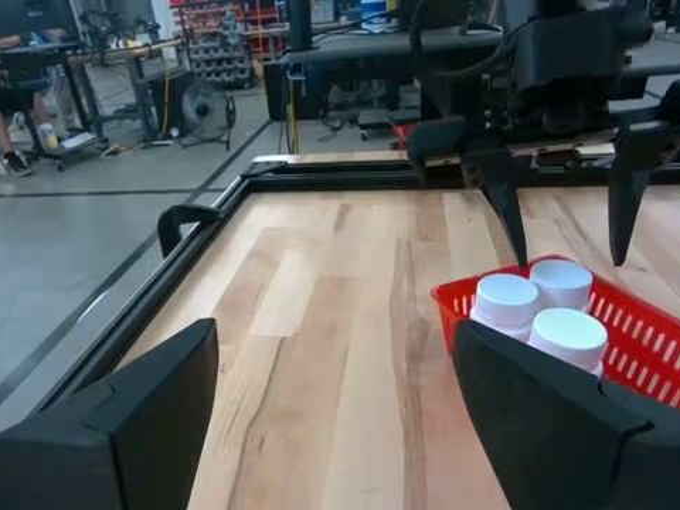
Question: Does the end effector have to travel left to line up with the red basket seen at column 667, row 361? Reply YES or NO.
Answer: NO

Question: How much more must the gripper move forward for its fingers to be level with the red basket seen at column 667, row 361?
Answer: 5.4 in

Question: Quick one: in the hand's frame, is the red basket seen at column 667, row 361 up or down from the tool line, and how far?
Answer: Down by 3.7 in

